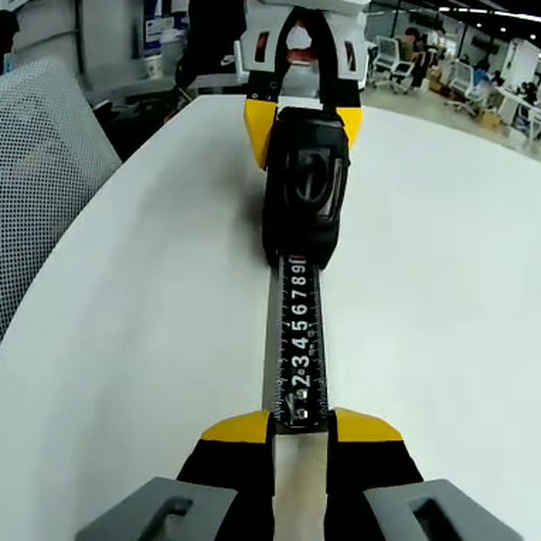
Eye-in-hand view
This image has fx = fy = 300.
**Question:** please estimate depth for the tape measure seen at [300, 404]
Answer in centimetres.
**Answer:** About 11.8 centimetres from the camera.

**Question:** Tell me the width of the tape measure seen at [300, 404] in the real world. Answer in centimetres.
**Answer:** Something like 2.1 centimetres.

